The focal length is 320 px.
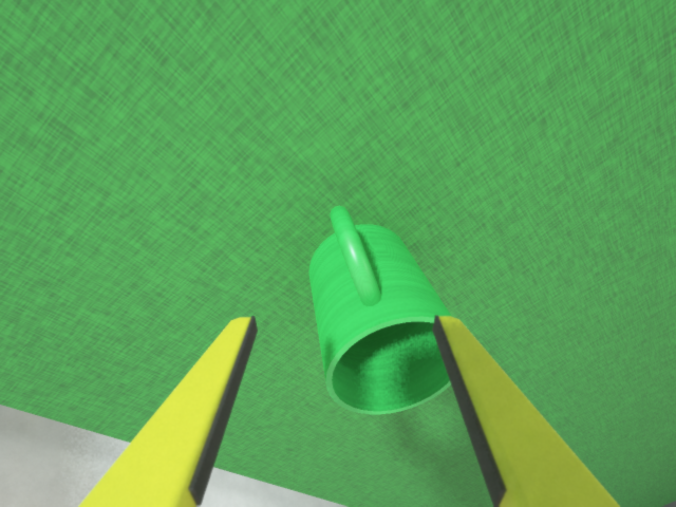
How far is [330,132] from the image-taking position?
179mm

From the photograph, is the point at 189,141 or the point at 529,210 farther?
the point at 529,210

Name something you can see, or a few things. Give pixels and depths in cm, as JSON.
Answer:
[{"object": "mug", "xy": [386, 354], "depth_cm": 21.1}]

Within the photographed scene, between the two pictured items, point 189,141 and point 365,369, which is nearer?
point 189,141

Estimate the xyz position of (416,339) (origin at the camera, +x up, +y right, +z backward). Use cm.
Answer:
(-5.5, 5.0, -20.6)

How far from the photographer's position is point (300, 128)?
0.576 feet

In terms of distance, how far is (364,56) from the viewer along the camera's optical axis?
16.2 centimetres

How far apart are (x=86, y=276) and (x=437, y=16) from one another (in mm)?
248

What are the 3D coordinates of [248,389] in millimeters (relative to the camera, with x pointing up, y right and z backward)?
(-120, -79, -286)

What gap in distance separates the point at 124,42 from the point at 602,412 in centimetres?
61.9

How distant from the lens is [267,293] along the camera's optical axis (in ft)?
0.762

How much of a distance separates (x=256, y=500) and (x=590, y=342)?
0.628 metres

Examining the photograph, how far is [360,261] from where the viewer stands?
13.9 cm

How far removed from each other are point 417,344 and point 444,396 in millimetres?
184

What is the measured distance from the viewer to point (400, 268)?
175mm

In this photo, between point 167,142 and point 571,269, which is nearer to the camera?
point 167,142

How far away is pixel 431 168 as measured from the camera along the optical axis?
201 millimetres

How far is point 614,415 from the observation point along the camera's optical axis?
0.446m
